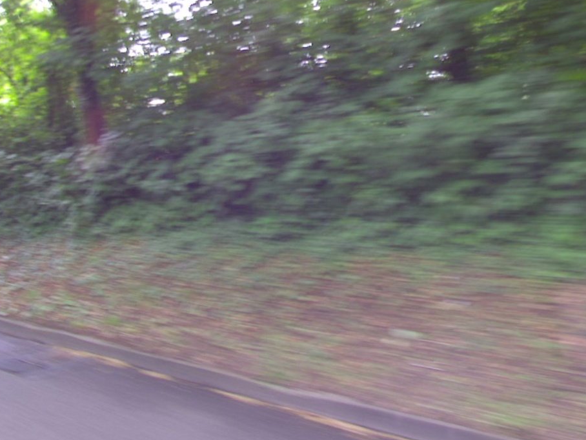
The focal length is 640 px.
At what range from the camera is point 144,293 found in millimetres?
7924

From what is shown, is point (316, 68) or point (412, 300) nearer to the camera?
point (412, 300)

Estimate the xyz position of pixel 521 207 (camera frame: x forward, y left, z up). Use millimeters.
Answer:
(6341, -2216, 118)

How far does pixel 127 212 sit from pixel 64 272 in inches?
57.6

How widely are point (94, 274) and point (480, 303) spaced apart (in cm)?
555

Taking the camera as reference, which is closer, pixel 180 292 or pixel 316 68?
pixel 180 292

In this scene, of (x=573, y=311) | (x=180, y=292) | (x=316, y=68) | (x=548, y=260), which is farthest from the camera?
(x=316, y=68)

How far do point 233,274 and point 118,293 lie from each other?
162 centimetres

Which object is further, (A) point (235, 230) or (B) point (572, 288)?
(A) point (235, 230)

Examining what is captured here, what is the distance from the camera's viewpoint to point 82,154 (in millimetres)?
12792

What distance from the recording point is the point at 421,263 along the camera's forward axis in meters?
6.57

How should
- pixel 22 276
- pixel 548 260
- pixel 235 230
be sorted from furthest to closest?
pixel 22 276, pixel 235 230, pixel 548 260

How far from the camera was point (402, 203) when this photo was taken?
23.4ft

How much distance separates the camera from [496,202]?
6703 millimetres

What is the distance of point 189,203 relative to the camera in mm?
9978

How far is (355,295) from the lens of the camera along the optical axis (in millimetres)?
6419

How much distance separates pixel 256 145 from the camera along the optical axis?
8.51 metres

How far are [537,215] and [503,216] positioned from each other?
1.05 ft

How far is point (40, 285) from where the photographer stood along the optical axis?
30.5ft

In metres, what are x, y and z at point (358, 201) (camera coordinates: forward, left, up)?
(7.64, -0.77, 0.21)

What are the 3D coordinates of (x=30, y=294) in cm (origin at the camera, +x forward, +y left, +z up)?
(868, 357, -99)

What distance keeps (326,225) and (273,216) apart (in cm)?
84

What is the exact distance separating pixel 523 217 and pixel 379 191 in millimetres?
2538
